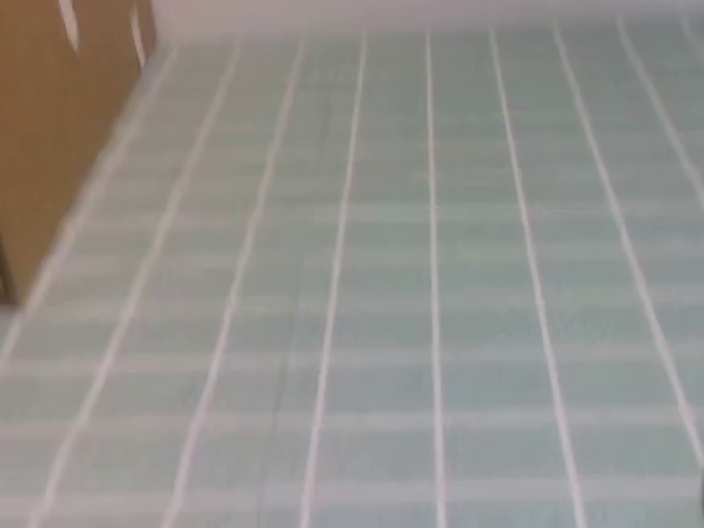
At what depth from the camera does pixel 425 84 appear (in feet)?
2.264

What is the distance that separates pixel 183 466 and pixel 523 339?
15.5cm

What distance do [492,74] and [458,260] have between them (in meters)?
0.249

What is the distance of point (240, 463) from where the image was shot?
385mm

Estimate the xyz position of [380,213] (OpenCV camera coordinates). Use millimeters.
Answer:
(16, -28, 541)

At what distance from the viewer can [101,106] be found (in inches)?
24.67

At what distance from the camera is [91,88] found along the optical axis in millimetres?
606

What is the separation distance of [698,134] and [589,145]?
0.067 m

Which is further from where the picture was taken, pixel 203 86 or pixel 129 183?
pixel 203 86

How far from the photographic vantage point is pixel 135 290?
0.493 metres

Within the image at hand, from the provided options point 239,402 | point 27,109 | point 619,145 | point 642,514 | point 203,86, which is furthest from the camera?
point 203,86

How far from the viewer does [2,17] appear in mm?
468

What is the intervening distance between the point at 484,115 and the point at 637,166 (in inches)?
4.55

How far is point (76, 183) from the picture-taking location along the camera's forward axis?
0.575m

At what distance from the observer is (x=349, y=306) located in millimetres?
467

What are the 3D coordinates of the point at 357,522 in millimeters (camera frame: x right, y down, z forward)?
(2, 92, 354)

